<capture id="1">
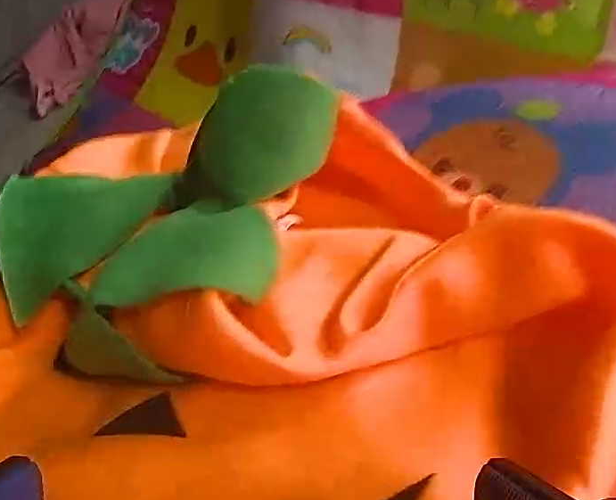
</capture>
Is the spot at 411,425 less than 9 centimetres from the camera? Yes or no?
no
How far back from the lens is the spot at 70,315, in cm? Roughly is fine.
30
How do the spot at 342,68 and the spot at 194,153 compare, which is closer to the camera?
spot at 194,153
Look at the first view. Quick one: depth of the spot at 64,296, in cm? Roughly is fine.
31
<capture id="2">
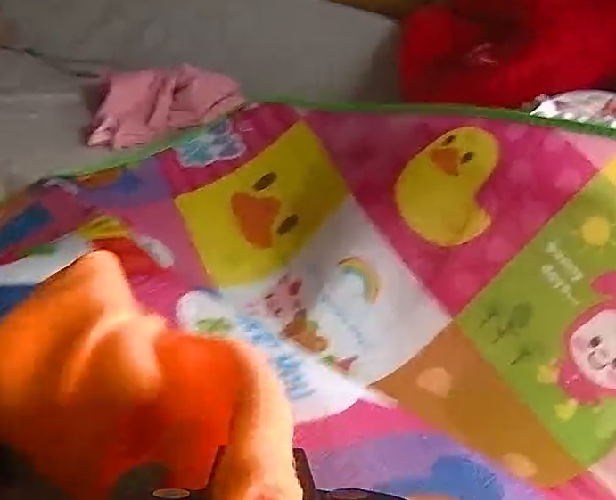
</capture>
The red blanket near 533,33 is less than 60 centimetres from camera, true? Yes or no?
no
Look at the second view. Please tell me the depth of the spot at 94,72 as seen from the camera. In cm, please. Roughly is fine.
145
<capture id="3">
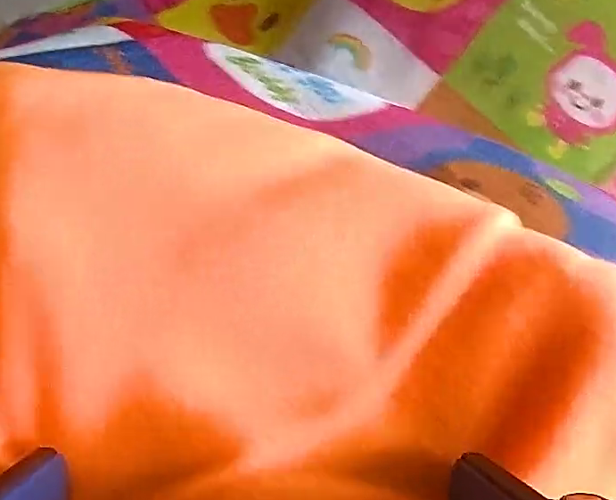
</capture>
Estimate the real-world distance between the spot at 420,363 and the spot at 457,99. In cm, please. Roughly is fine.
55
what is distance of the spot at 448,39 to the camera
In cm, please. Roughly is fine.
63
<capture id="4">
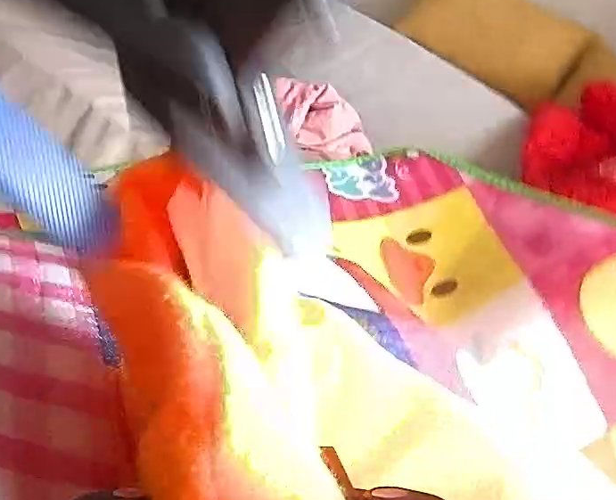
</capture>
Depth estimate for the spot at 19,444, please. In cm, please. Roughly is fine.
18
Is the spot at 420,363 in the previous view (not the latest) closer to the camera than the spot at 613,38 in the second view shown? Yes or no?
yes
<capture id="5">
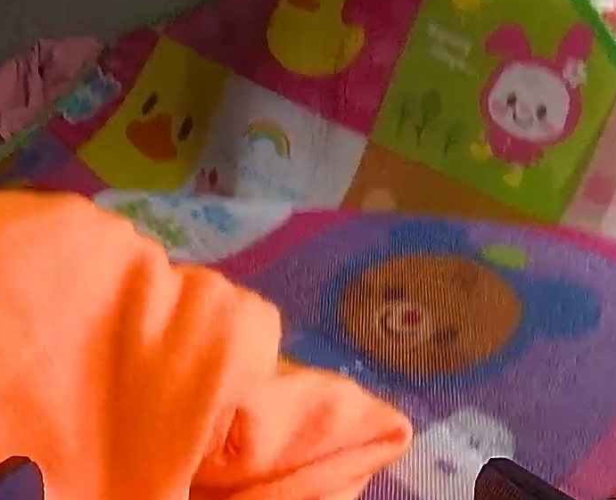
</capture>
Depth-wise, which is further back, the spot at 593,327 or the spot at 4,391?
spot at 593,327
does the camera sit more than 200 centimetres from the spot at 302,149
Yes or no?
no
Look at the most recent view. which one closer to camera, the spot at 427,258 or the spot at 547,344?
spot at 547,344
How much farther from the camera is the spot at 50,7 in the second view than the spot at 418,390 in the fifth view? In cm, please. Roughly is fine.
130
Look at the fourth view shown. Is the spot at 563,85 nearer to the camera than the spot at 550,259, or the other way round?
spot at 550,259
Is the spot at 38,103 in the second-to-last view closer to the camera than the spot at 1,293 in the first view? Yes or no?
no
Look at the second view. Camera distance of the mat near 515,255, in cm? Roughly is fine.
56
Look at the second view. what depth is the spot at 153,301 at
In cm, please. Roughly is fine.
44
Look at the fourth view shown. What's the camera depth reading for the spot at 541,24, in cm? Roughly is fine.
133
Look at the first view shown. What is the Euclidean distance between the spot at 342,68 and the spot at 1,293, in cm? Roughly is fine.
41
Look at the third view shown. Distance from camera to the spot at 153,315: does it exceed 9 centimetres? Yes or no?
yes
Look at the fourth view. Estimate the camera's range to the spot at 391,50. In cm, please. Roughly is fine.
134
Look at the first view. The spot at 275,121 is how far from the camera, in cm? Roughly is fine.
29
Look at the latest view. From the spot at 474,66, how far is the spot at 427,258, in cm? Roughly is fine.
28
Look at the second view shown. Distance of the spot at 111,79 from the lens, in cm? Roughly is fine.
105
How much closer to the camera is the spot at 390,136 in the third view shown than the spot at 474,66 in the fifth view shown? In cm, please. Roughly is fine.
14
